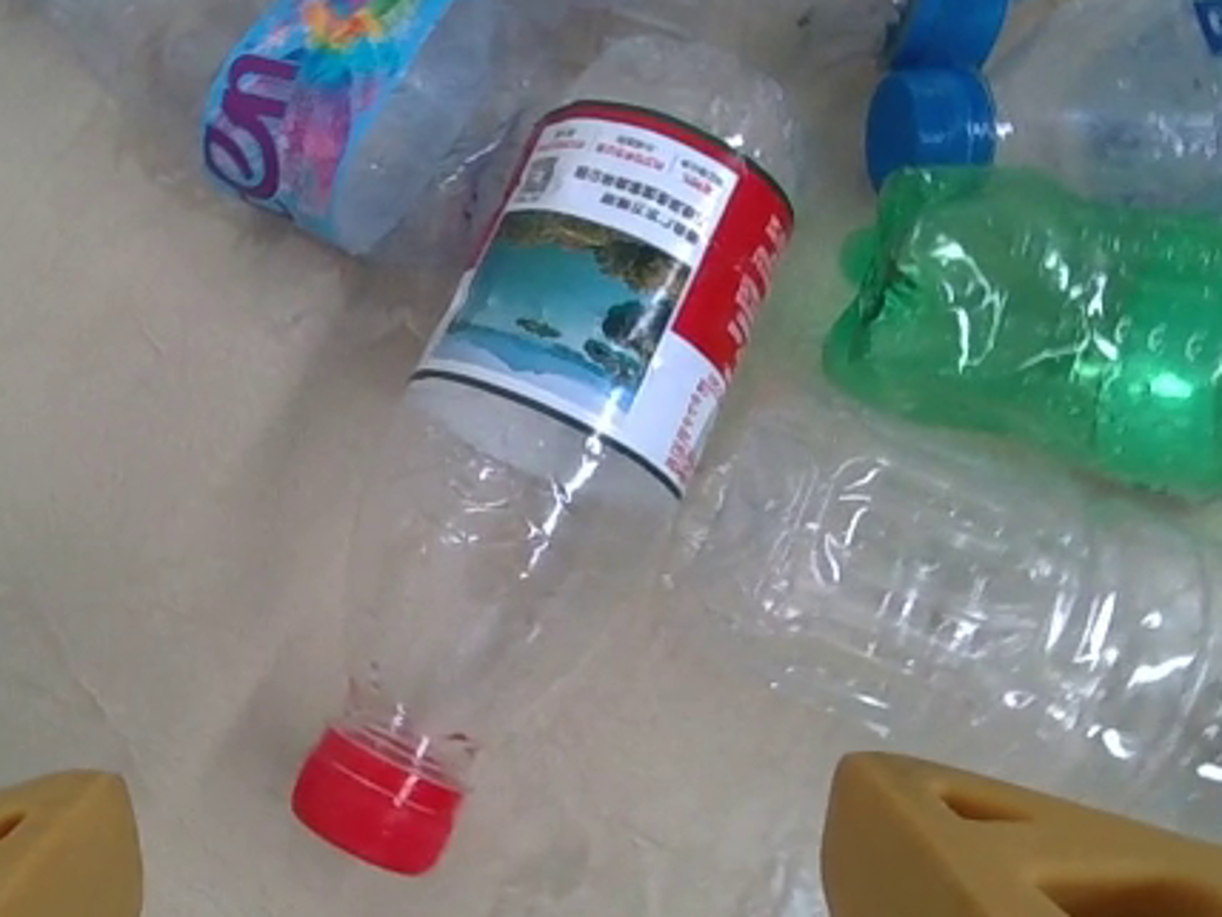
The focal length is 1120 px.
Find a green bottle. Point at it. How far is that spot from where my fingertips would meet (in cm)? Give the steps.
Where the fingertips would meet: at (472, 807), depth ≈ 9.4 cm
Green bottle: at (1194, 358), depth ≈ 22.2 cm
Ahead = object depth − fingertip depth = 22.2 − 9.4 = 12.8 cm
Right of the fingertips ≈ 14.7 cm
Down from the fingertips ≈ -4.3 cm
Straight-line distance = √(ahead² + right² + down²) = √(12.8² + 14.7² + (-4.3)²) = 20.0 cm
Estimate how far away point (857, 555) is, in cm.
22.4
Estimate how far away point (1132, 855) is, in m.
0.071
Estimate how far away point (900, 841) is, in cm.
7.8
